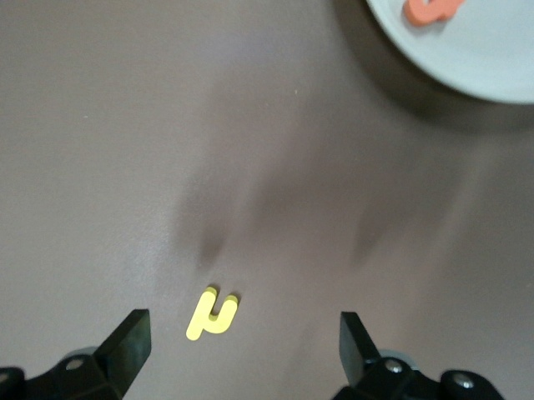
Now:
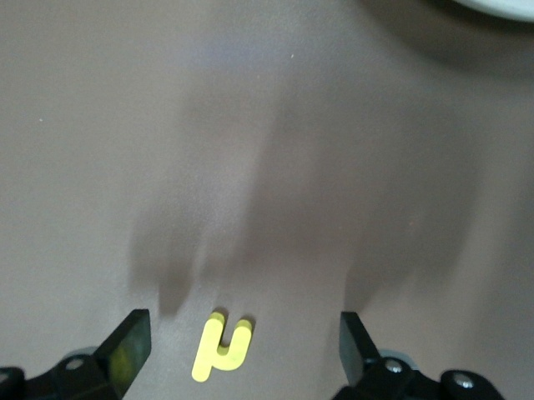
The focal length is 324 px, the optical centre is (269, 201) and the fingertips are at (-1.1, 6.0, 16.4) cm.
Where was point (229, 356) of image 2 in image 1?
[217, 322]
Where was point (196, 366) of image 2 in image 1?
[190, 327]
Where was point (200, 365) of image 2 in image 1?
[194, 327]
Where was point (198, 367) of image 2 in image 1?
[191, 328]
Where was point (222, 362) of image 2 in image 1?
[211, 327]
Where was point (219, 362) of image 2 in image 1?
[209, 326]
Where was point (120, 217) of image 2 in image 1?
[142, 203]
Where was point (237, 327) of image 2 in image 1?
[226, 300]
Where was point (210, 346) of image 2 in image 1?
[203, 313]
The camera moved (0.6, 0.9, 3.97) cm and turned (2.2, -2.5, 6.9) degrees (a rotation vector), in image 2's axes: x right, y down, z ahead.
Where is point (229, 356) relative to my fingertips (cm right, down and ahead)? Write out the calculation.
Match in image 1: (217, 322)
Lens distortion: small
With the camera's turn undone = (217, 322) rotated by (-2.2, 2.5, -6.9) degrees = (246, 340)
Parallax in x = 246 - 229 = 17 px
Pixels from centre = 246 - 269 = -23 px
Depth = (focal length * move right - pixels from centre * move ahead) / parallax = (324 * 0.6 - (-23) * 3.97) / 17 = (194.4 - (-91.31)) / 17 = 285.71 / 17 = 16.8 cm
Right of the camera ≈ -2.1 cm
Down from the camera ≈ 8.2 cm
From the fingertips = (right, down, depth) - fingertips = (-2.1, 8.2, 16.8) - (-1.1, 6.0, 16.4) = (-1.0, 2.2, 0.4) cm
Between the fingers? no
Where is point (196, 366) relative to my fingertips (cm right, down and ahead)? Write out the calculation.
Match in image 1: (190, 327)
Lens distortion: small
With the camera's turn undone = (190, 327) rotated by (-2.2, 2.5, -6.9) degrees = (220, 348)
Parallax in x = 220 - 196 = 24 px
Pixels from centre = 220 - 269 = -49 px
Depth = (focal length * move right - pixels from centre * move ahead) / parallax = (324 * 0.6 - (-49) * 3.97) / 24 = (194.4 - (-194.53)) / 24 = 388.93 / 24 = 16.2 cm
Right of the camera = (x - centre x) * depth / focal length = (196 - 269) * 16.2 / 324 = -3.6 cm
Down from the camera = (y - centre y) * depth / focal length = (366 - 201) * 16.2 / 324 = 8.2 cm
From the fingertips = (right, down, depth) - fingertips = (-3.6, 8.2, 16.2) - (-1.1, 6.0, 16.4) = (-2.5, 2.2, -0.2) cm
Between the fingers? no
